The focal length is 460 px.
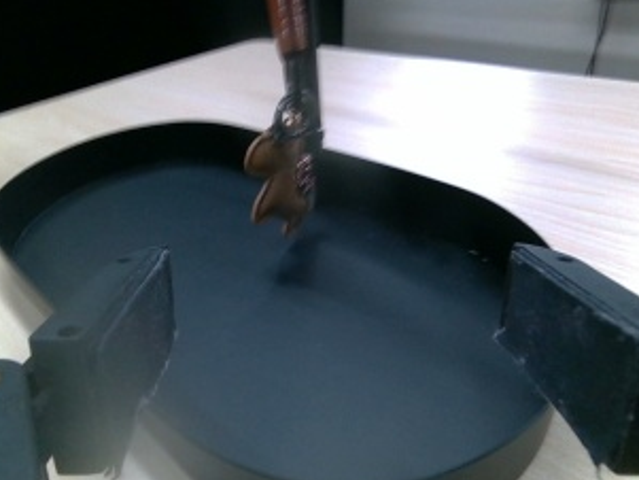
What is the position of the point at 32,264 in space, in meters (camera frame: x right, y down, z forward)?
(-0.150, 0.013, 0.232)

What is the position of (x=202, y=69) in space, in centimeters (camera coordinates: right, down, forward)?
(-14.0, -20.5, 54.5)

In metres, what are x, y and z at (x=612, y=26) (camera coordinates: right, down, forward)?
(0.696, -0.508, 1.126)

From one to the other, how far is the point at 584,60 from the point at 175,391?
1363 millimetres

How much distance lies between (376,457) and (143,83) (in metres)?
0.493

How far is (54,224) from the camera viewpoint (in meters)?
0.265

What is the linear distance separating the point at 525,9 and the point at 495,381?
1.338 meters

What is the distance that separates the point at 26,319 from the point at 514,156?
0.296 meters

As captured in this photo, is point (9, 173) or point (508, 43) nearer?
point (9, 173)

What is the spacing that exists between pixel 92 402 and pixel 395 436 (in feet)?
0.345

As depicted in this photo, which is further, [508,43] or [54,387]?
[508,43]

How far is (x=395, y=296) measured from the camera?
0.647 feet

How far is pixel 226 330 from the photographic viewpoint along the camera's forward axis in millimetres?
186

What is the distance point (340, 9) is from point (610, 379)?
4.153 feet

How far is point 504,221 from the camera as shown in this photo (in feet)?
0.635

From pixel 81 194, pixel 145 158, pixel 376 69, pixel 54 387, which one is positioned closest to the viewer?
pixel 54 387

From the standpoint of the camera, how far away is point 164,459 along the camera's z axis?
0.469ft

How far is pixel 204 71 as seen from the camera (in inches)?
21.21

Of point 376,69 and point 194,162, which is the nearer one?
point 194,162

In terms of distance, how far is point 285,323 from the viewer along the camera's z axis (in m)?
0.188

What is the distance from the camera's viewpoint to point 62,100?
479 mm

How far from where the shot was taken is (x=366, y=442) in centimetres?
14.3

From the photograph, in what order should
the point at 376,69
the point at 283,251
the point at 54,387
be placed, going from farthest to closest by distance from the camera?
the point at 376,69 → the point at 283,251 → the point at 54,387
